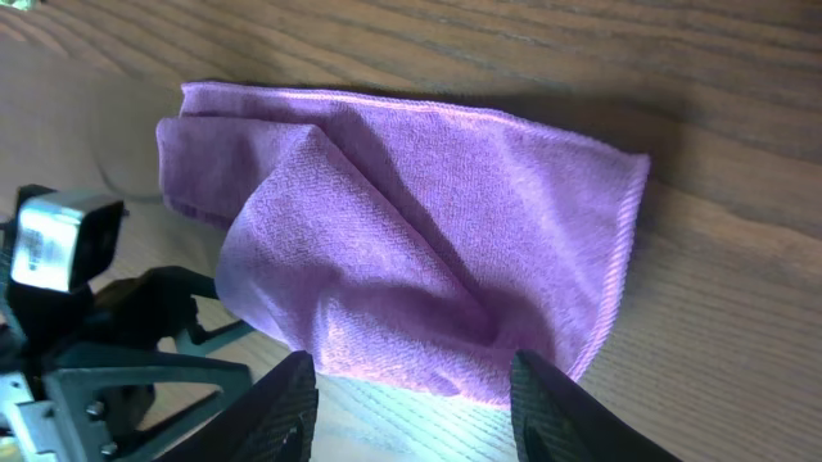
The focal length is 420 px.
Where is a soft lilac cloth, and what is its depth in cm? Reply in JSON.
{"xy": [427, 218], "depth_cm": 22.3}
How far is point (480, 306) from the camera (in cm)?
21.4
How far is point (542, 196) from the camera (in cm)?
18.8
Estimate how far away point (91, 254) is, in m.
0.209
